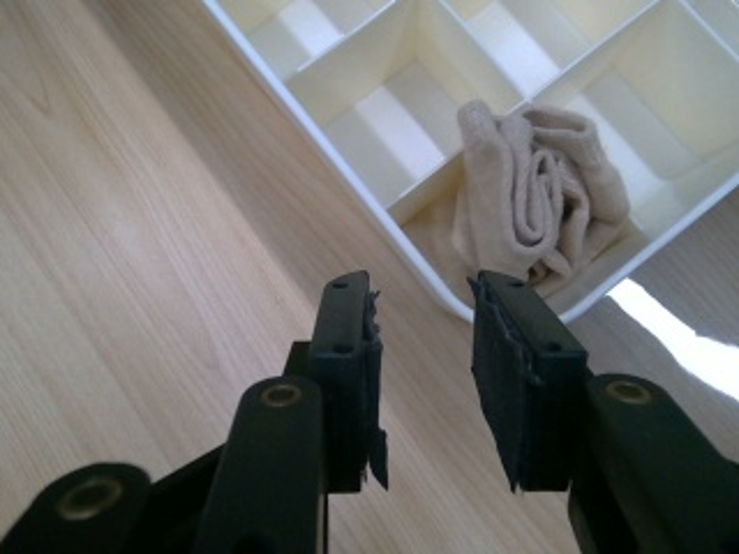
Question: How far from the camera would you say the surface at (190, 273) is in millimeters? Number only.
Answer: 218

Question: For this image, determine the depth of the rolled beige cloth at (541, 195). I need it in millimeters. Number only.
Answer: 149

Question: Tell me the distance from the camera to the surface at (232, 79). I need it in millimeters. Number only.
Answer: 228

Question: What's the depth to the tray at (296, 109) in millimeters? Number only.
Answer: 141

Question: What's the range from the camera to the surface at (409, 412) in millimeters? Number only.
Answer: 206

Question: how far away is the rolled beige cloth at (541, 195) from the surface at (125, 42)
I need it in millimeters. Number only.
Answer: 203

Question: Would you say the surface at (125, 42) sits under 400 mm away from the camera?
Answer: Yes.

Question: Work out how far the tray at (296, 109) is from the surface at (232, 79). I need it in millimeters. Number only.
Answer: 105

